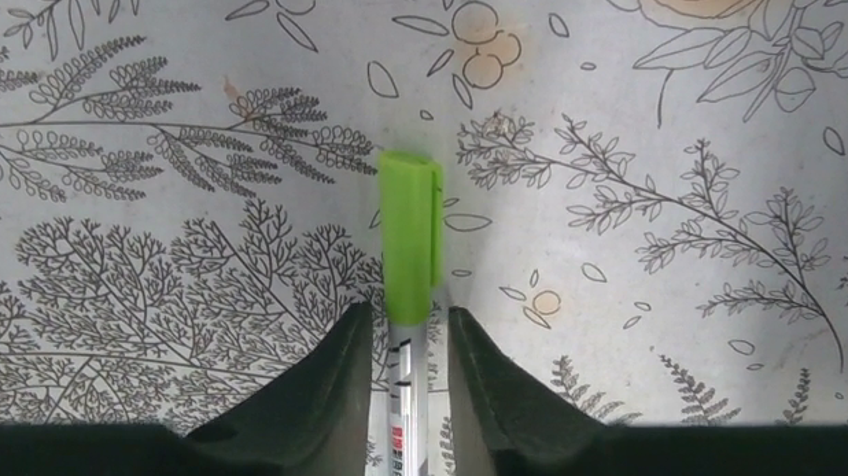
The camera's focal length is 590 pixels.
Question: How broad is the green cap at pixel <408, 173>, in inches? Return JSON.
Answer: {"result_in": 0.5}

